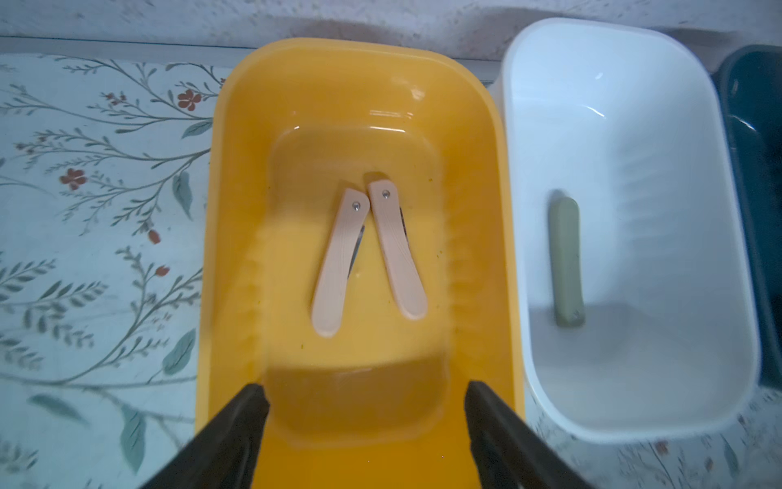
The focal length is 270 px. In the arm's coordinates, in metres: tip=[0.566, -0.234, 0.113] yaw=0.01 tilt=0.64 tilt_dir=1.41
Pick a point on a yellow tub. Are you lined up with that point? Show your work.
Yellow tub: at (335, 114)
Where the gripper would land if lowered vertically: (355, 342)
Error right in the picture ≈ -0.016 m
Error up in the picture ≈ 0.152 m
Picture right, in the arm's axes = (cos(yaw), sin(yaw)) = (cos(0.01), sin(0.01)) = (1.000, 0.010)
Picture up, in the arm's axes = (-sin(yaw), cos(yaw)) = (-0.010, 1.000)
Move = error right × picture right + error up × picture up = -0.016 × (1.000, 0.010) + 0.152 × (-0.010, 1.000) = (-0.018, 0.152) m
Goal = tip + move = (0.566, -0.234) + (-0.018, 0.152) = (0.548, -0.082) m
Distance to move = √((-0.018)² + 0.152²) = 0.153 m
Lined up (within 0.02 m)? 0.153 ≥ 0.02, so no
